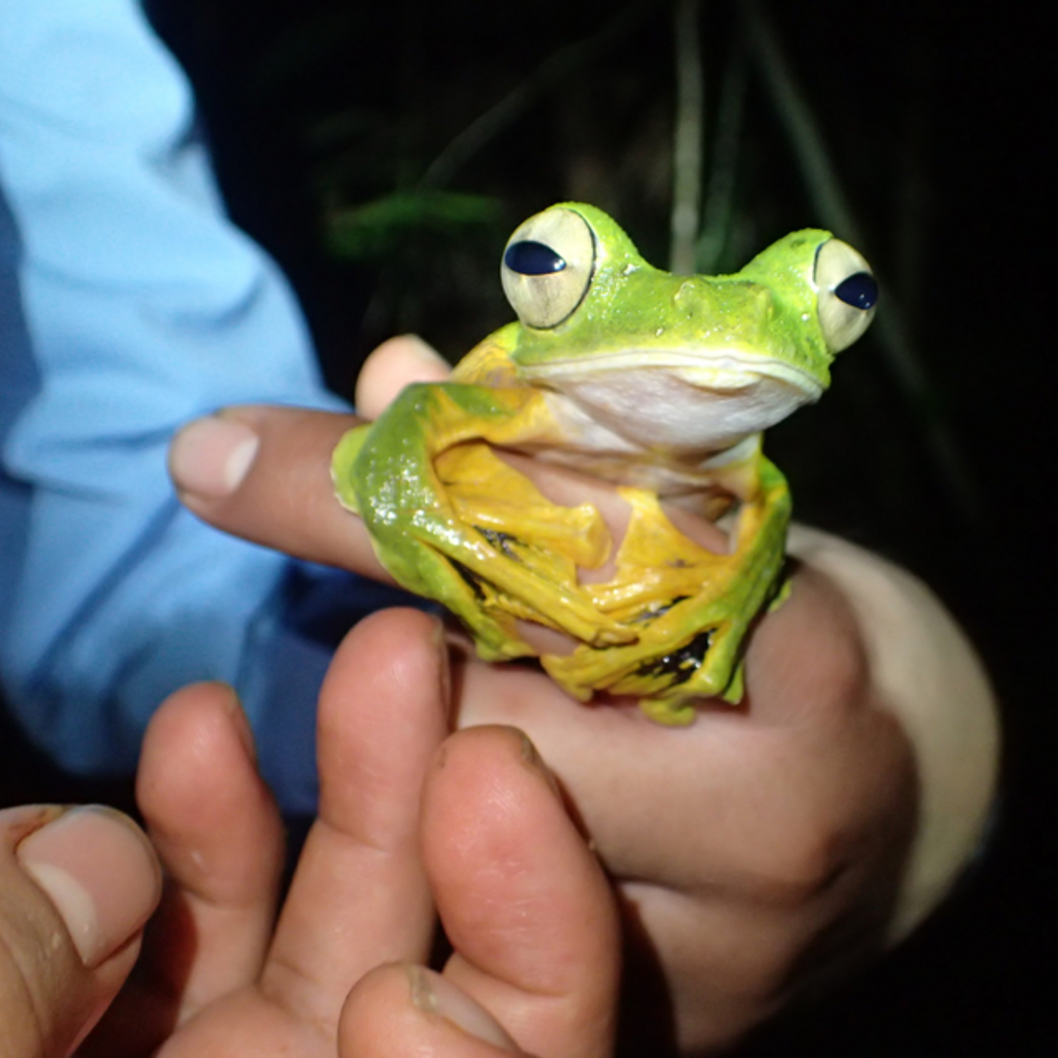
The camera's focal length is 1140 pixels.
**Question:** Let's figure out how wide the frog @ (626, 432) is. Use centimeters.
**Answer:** 4.6 centimeters.

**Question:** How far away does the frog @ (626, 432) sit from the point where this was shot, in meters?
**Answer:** 0.131 meters.

